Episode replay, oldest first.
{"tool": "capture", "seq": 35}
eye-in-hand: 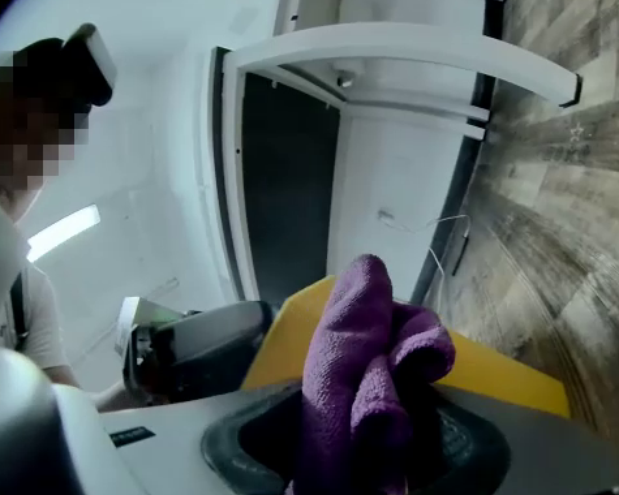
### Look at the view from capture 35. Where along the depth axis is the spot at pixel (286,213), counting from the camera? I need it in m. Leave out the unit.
0.844

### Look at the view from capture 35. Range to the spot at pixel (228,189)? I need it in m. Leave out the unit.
0.557

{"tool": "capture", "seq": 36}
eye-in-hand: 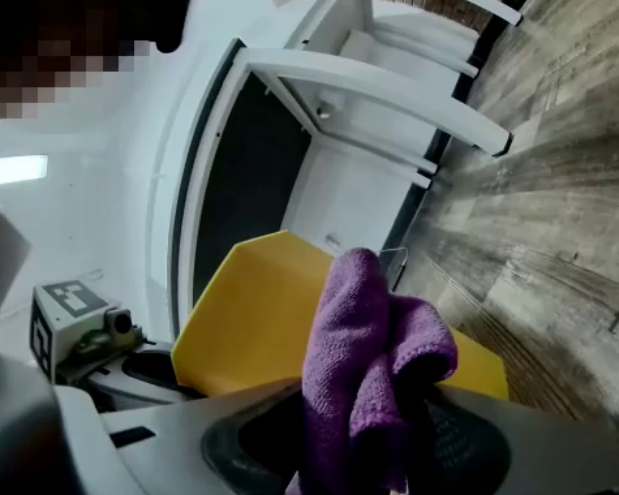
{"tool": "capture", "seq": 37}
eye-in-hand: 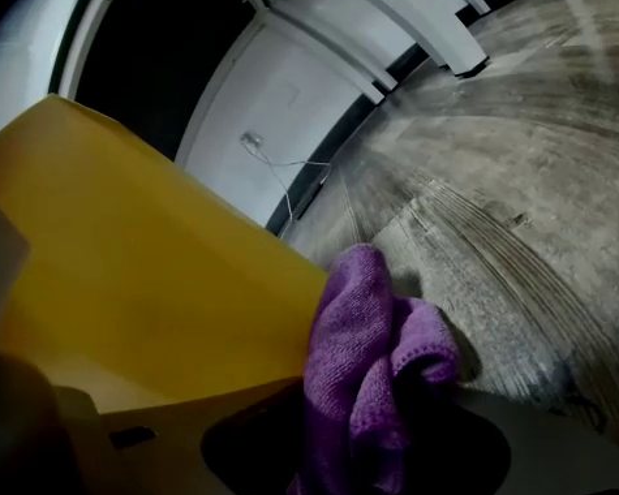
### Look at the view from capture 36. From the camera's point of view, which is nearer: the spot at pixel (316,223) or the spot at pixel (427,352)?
spot at pixel (427,352)

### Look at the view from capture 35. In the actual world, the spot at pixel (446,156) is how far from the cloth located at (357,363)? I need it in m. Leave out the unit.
1.089

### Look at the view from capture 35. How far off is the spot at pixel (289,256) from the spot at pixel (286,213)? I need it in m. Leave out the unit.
0.208

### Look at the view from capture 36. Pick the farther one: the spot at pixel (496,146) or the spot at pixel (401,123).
spot at pixel (401,123)

